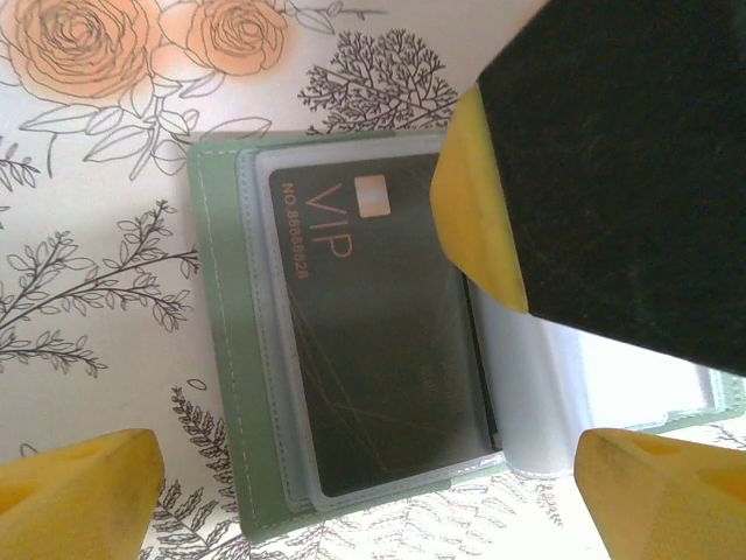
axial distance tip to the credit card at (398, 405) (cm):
2.5
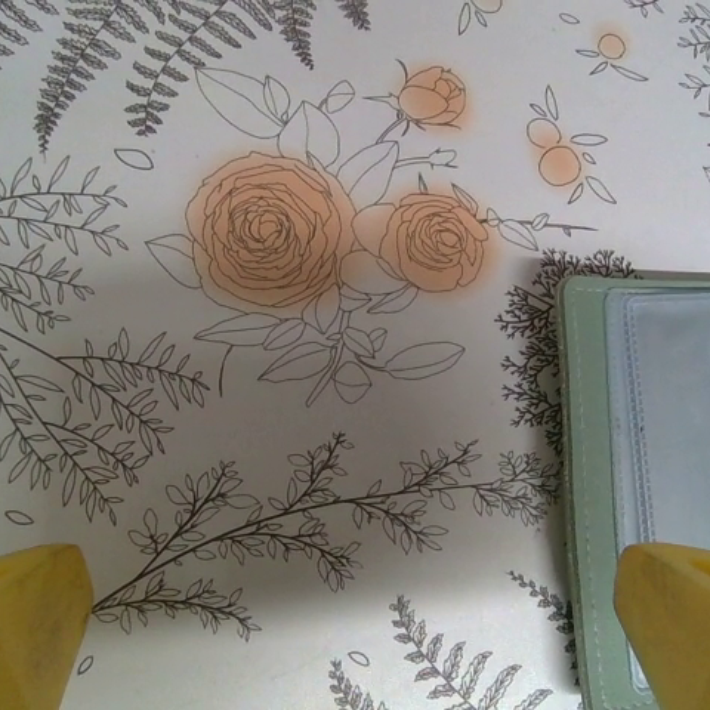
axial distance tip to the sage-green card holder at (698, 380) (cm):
5.9
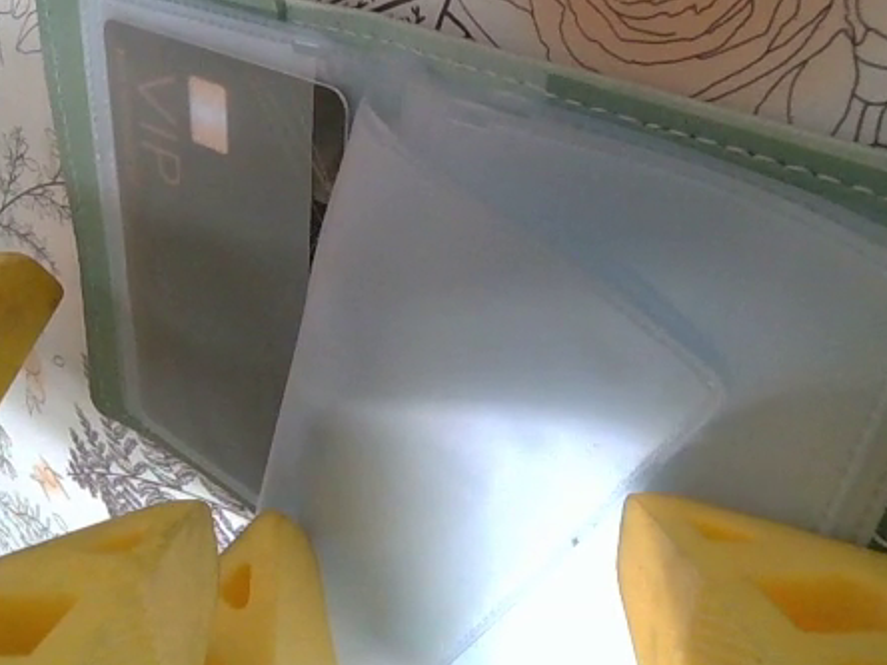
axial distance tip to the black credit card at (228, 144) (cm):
4.7
